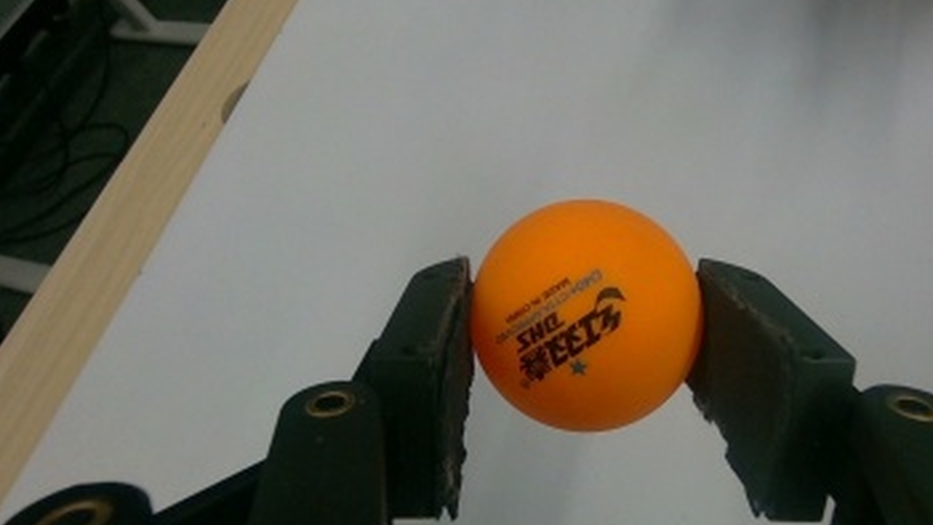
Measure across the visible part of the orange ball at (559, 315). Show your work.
Real size ≈ 3.4 cm
Opposite edges: (470, 315), (699, 315)
Size in pixels = 699 − 470 = 229 px
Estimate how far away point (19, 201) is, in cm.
142.8
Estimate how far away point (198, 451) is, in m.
0.294
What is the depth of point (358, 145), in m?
0.364
